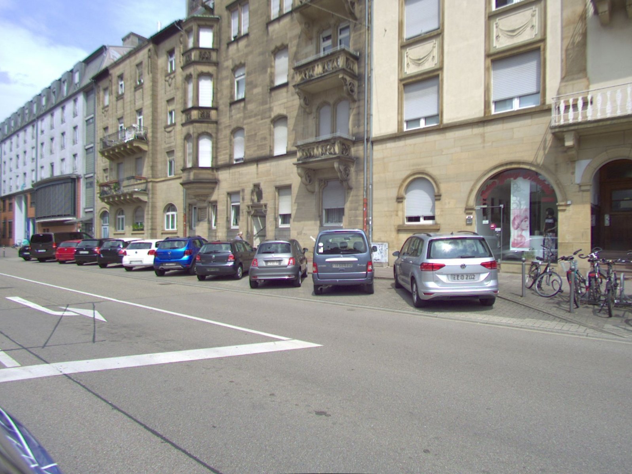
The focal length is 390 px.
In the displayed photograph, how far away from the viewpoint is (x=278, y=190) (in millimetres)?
21014

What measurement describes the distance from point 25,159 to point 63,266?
1539 inches

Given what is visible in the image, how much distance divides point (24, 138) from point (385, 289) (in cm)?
6013

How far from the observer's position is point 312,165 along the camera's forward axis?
17786 mm

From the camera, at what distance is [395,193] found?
52.8 feet

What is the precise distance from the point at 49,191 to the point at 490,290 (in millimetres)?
47875

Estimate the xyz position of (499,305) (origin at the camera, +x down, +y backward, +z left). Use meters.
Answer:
(1.49, -8.73, -4.14)

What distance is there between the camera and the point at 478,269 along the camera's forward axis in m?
7.95

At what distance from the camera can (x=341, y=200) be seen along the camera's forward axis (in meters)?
18.3

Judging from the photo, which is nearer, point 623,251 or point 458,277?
point 458,277

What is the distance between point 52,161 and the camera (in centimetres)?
4579

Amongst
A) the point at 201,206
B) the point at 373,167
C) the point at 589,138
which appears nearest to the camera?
the point at 589,138

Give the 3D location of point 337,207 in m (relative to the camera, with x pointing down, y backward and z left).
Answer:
(-1.36, -18.41, -1.01)

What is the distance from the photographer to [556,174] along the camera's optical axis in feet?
40.1

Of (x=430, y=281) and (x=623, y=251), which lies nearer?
(x=430, y=281)

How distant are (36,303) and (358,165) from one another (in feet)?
40.7

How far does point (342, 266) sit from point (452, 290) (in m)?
3.28

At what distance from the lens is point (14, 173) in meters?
57.0

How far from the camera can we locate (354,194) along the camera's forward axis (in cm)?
1749

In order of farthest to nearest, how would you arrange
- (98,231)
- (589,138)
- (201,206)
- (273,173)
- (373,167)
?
1. (98,231)
2. (201,206)
3. (273,173)
4. (373,167)
5. (589,138)

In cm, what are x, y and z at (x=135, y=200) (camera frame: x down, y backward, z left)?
(-261, -2913, 1309)

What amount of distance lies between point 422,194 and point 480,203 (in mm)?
2175
